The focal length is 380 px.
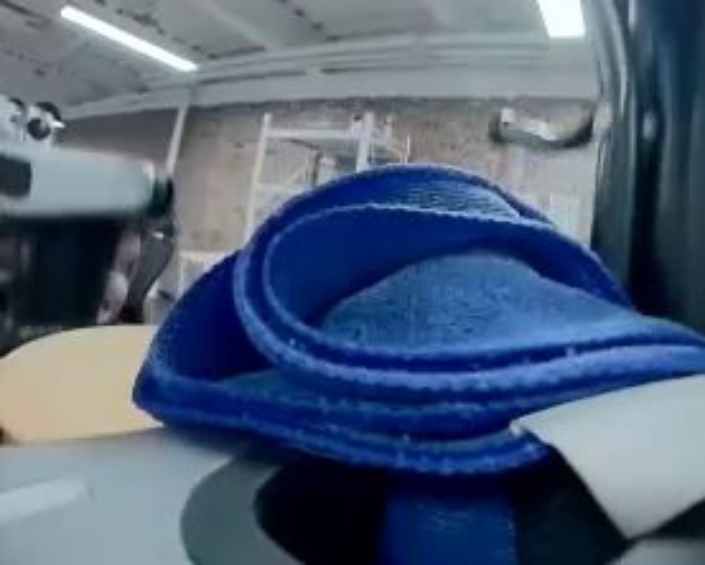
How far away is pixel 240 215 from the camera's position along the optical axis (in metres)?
3.767

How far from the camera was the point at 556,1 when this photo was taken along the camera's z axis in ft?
3.715

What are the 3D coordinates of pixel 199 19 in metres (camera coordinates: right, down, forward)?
(-1.478, -2.189, 2.930)

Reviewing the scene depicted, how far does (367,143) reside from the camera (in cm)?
222.7

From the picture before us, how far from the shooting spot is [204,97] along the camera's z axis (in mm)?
3956

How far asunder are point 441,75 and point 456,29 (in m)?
0.492

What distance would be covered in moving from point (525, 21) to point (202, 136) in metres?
3.477

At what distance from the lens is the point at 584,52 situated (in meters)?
1.692

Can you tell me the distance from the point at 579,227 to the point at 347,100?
2.144 m

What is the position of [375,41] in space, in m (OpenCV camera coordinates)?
(0.083, -1.607, 2.294)

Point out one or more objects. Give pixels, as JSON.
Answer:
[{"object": "blue cloth", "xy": [416, 357]}, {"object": "pole", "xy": [663, 34]}]

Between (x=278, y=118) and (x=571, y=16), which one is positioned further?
(x=278, y=118)

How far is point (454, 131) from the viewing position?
2529 millimetres

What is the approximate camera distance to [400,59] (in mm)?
2474

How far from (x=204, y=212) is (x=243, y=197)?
59.2cm

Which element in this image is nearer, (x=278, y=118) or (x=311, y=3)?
(x=311, y=3)

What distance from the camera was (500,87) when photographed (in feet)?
7.492
